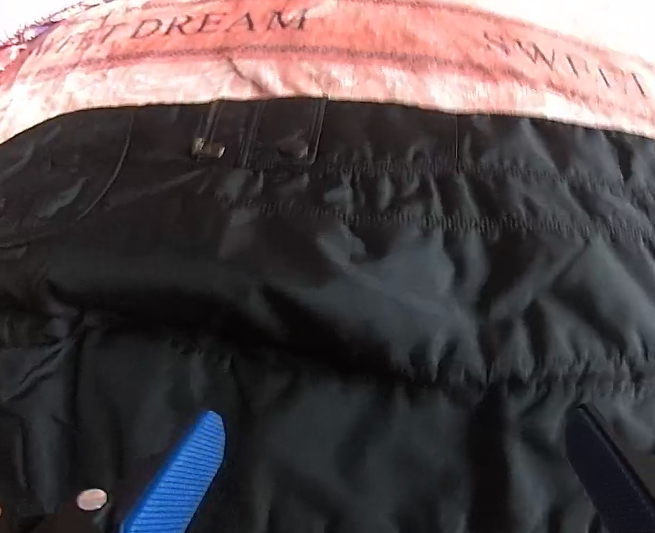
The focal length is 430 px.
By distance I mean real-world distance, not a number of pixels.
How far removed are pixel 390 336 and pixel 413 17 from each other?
1.109 feet

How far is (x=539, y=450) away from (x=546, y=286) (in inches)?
3.63

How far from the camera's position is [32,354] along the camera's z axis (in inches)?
8.57

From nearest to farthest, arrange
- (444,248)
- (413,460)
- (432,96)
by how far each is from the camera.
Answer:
(413,460), (444,248), (432,96)

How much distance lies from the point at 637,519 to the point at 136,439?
0.740ft

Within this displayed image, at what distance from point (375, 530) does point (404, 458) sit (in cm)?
4.0

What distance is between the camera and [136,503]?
2.84 inches

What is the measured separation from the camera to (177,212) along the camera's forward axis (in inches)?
9.08

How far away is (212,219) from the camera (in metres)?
0.225

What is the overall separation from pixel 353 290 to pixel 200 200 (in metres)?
0.107

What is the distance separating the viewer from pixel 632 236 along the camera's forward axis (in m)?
0.231

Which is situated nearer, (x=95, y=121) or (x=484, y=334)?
(x=484, y=334)

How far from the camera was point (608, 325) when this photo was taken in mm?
204

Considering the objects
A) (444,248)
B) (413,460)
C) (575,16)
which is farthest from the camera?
(575,16)

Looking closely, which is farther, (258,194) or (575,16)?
(575,16)

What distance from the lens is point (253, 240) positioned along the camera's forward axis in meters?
0.214

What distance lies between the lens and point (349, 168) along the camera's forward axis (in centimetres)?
26.9

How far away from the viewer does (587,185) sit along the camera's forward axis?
252 millimetres

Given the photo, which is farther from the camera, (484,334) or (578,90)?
(578,90)

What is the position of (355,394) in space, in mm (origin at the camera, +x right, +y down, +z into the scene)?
(13, 64, 208)

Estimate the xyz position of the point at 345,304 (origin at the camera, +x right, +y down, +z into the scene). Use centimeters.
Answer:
(0.8, 1.8, 19.7)

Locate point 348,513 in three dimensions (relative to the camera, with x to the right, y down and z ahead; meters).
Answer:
(0.007, 0.120, 0.185)

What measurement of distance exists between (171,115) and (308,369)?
227mm
